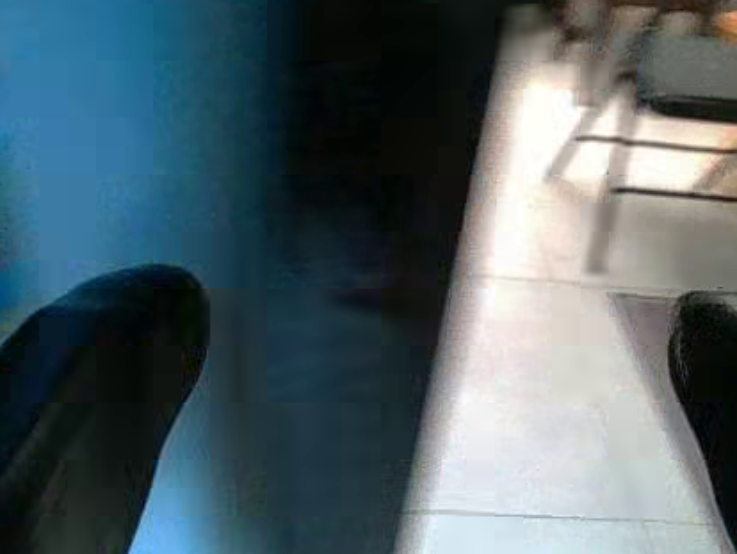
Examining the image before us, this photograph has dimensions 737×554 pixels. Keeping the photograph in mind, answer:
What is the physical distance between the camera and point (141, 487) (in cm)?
8.7

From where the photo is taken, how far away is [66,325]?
0.236 ft

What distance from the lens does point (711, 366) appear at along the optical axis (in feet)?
0.293

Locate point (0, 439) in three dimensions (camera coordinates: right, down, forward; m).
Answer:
(-0.030, 0.013, 0.060)

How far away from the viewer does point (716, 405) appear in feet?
0.289

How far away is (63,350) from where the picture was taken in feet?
0.225

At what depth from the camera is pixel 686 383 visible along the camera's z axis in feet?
0.320

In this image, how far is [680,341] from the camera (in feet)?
0.328

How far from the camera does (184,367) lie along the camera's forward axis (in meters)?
0.101

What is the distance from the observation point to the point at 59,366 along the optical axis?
0.219 ft
